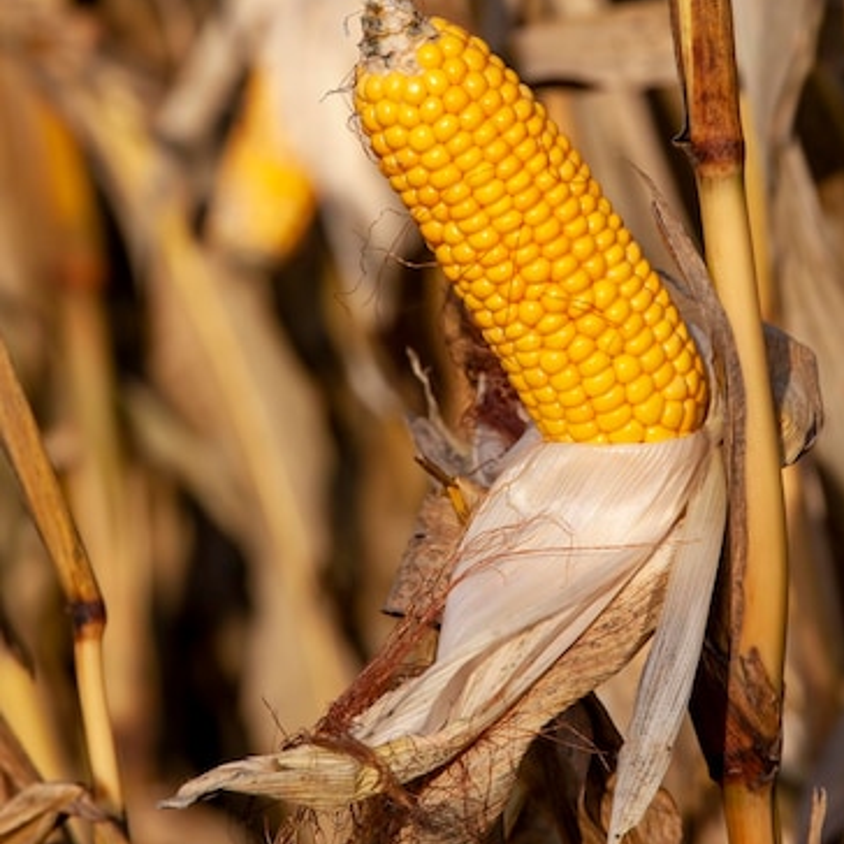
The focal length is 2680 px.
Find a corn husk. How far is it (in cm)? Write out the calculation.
Position in the image: (527, 645)
Opposite edges: (309, 808), (722, 432)
Size in pixels = sqrt((722 - 309)**2 + (808 - 432)**2) = 559 px
Physical size ~ 15.0 cm
Depth = focal length * physical size / size in pixels = 2680 * 15.0 / 559 = 71.9 cm
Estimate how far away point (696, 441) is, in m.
0.728
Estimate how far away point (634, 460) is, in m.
0.725
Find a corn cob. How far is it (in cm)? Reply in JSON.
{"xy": [527, 235], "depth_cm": 70.6}
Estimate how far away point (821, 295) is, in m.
1.004
